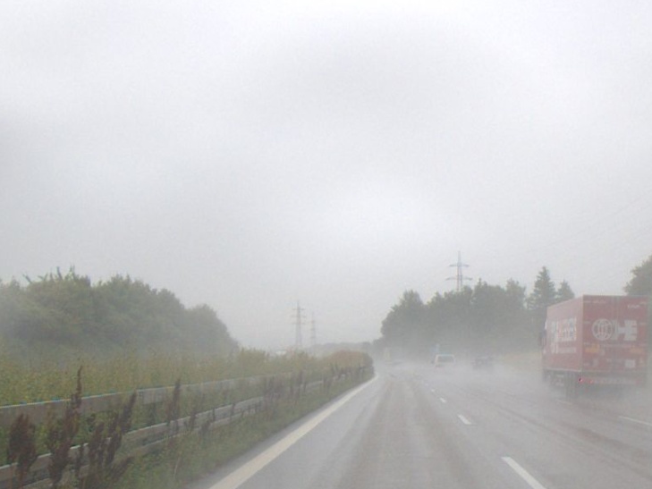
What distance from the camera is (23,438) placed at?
1219cm

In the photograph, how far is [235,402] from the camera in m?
27.4

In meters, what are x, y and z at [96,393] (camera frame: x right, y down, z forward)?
(-2.61, 1.64, 16.68)

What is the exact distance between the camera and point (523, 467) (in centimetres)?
2037

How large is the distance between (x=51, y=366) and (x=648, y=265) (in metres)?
42.6

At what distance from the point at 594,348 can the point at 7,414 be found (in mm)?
46044

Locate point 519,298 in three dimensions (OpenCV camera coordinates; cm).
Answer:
(758, 200, 5622)

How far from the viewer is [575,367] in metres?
55.8

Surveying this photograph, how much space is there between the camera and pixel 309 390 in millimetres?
43864

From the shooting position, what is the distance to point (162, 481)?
640 inches

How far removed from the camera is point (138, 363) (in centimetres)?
2029

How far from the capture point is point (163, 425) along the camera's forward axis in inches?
760

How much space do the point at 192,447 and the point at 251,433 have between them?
6.62 m

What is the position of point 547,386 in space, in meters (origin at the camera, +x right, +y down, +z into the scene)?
(8.68, 5.30, 55.93)

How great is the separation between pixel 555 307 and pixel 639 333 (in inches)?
135

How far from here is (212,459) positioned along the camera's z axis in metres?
20.2

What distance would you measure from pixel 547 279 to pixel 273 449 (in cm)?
3277
